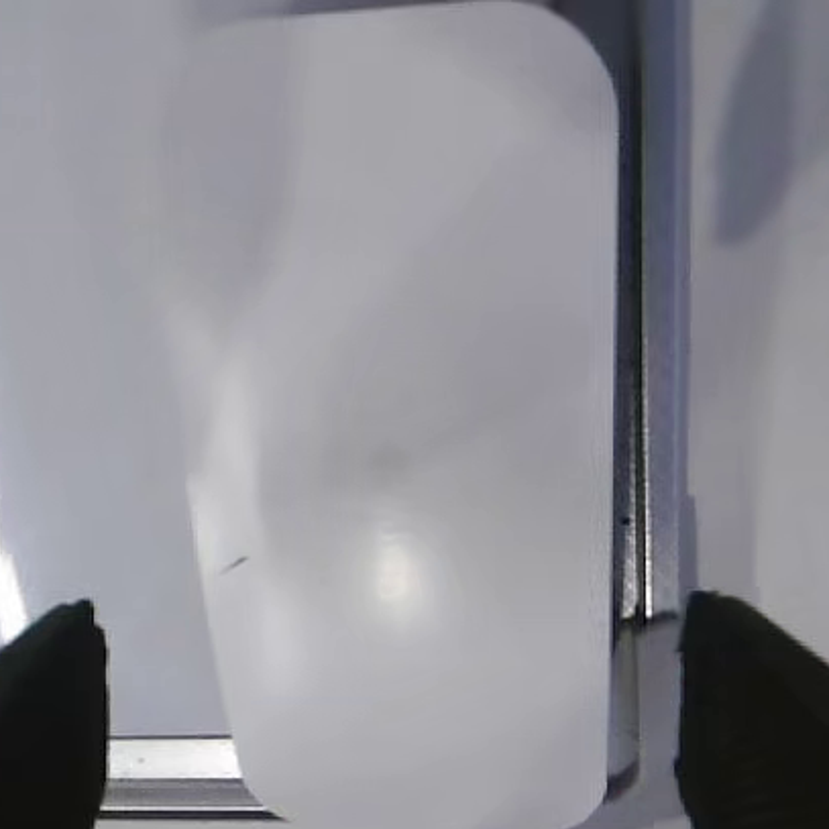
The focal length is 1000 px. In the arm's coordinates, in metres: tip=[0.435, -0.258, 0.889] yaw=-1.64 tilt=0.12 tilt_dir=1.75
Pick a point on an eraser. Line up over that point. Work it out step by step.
Eraser: at (396, 410)
Spot straight below the gripper: (405, 556)
Gap right in the image ~ -0.003 m
Gap up in the image ~ 0.023 m
Image right, in the arm's axes = (cos(yaw), sin(yaw)) = (cos(-1.64), sin(-1.64)) = (-0.069, -0.998)
Image up, in the arm's axes = (-sin(yaw), cos(yaw)) = (0.998, -0.069)
Move = gap right * image right + gap up * image up = -0.003 * (-0.069, -0.998) + 0.023 * (0.998, -0.069) = (0.023, 0.001) m
Target = tip + move = (0.435, -0.258) + (0.023, 0.001) = (0.458, -0.257) m
Length of the move = sqrt(0.023**2 + 0.001**2) = 0.023 m
Already lined up (within 0.02 m)? 0.023 >= 0.02, so no
